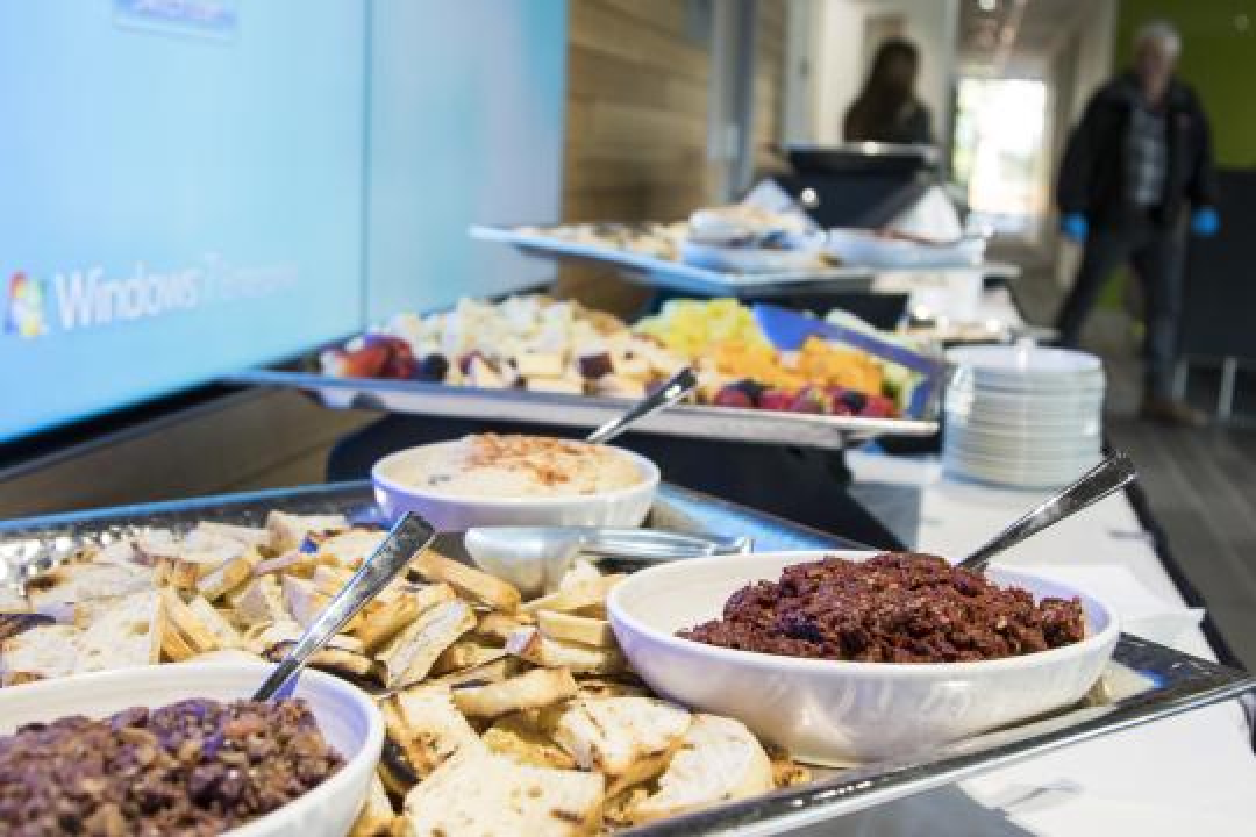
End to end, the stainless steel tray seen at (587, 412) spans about 44.3 cm.
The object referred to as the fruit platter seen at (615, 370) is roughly 48.8 cm long.
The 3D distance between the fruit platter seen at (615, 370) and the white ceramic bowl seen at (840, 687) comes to 65.4 cm.
